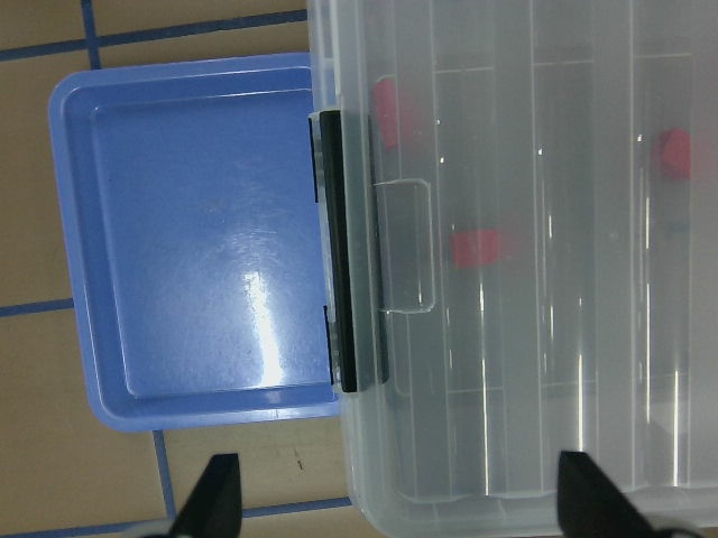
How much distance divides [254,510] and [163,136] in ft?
1.257

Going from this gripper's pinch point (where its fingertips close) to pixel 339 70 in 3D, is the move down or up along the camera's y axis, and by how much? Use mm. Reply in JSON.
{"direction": "up", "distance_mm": 182}

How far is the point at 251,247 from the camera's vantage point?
500mm

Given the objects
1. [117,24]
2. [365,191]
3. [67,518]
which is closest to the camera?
[365,191]

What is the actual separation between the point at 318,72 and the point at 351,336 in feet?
0.553

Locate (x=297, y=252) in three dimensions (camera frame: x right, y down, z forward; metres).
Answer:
(-0.064, -0.015, 0.501)

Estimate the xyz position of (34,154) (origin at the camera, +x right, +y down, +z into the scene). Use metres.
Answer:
(-0.315, -0.110, 0.494)

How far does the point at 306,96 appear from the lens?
48.7 centimetres

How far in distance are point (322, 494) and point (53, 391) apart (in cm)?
28.9

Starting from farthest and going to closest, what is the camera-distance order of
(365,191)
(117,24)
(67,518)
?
1. (67,518)
2. (117,24)
3. (365,191)

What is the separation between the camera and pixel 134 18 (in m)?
0.483

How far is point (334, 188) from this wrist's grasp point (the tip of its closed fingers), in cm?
20.0

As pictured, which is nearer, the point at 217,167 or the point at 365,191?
the point at 365,191

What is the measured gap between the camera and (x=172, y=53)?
48.5cm

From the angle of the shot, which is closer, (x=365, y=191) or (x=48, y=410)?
(x=365, y=191)

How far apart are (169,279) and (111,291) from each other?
57 mm

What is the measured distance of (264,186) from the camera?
0.495 m

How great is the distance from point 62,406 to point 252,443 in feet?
0.638

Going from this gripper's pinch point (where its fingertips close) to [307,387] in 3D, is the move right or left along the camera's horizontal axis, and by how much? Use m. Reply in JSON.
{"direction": "left", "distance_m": 0.067}

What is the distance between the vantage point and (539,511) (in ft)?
1.149

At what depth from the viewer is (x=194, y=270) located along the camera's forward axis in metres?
0.503

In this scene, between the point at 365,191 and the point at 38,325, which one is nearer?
the point at 365,191

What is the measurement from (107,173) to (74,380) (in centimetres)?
20.8

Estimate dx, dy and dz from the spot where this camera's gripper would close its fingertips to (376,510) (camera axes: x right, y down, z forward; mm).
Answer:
(-3, 106, 191)

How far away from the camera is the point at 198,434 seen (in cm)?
52.1

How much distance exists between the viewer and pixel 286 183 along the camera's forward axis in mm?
495

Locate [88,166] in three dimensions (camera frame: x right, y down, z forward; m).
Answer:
(-0.259, -0.096, 0.486)
